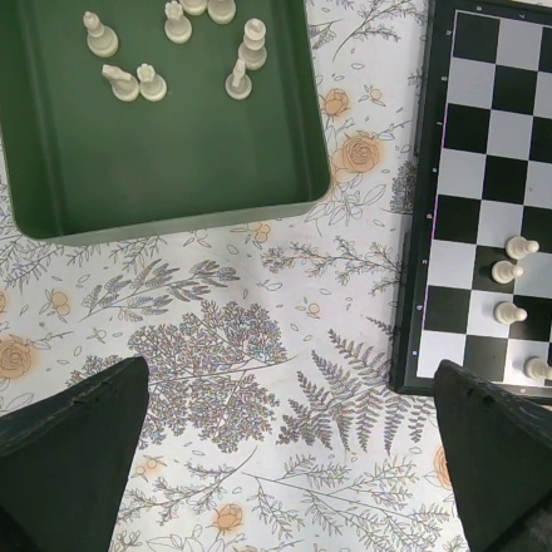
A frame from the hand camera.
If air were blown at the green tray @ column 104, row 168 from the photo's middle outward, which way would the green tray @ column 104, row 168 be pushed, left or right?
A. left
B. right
A
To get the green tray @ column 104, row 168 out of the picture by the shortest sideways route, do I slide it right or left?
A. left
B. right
A
